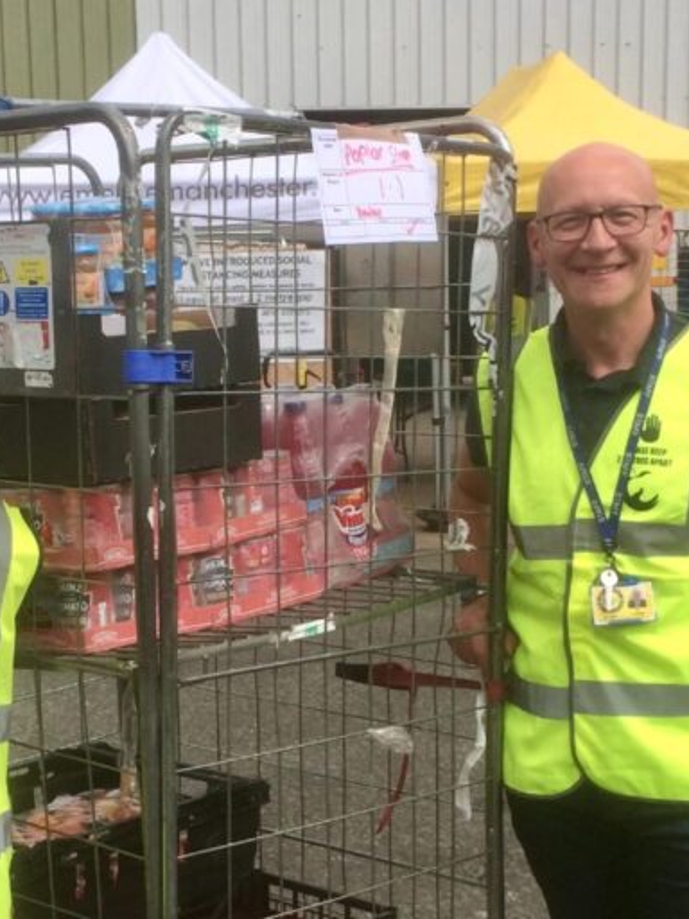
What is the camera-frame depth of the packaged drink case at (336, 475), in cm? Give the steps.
Edge pixels: (288, 388), (353, 584)
Real size across the line of sight ≈ 39.1 cm
Size in pixels = sqrt((353 - 288)^2 + (584 - 388)^2) = 206 px
Focal length ≈ 1400 px
Distance from the camera = focal length * real size / size in pixels = 1400 * 39.1 / 206 = 265.7 cm
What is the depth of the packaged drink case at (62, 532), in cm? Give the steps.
Edge pixels: (1, 494), (130, 491)
Real size across the line of sight ≈ 21.5 cm
Size in pixels = sqrt((130 - 1)^2 + (494 - 491)^2) = 129 px
Distance from the camera = focal length * real size / size in pixels = 1400 * 21.5 / 129 = 233.3 cm
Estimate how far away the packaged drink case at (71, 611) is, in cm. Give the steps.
Edge pixels: (20, 612), (136, 612)
Real size across the line of sight ≈ 19.5 cm
Size in pixels = 136 - 20 = 116 px
Distance from the camera = focal length * real size / size in pixels = 1400 * 19.5 / 116 = 235.3 cm
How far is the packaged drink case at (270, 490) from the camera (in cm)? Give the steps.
Edge pixels: (227, 531), (305, 504)
Real size across the line of sight ≈ 15.0 cm
Size in pixels = sqrt((305 - 227)^2 + (531 - 504)^2) = 83 px
Distance from the camera = focal length * real size / size in pixels = 1400 * 15.0 / 83 = 253.0 cm
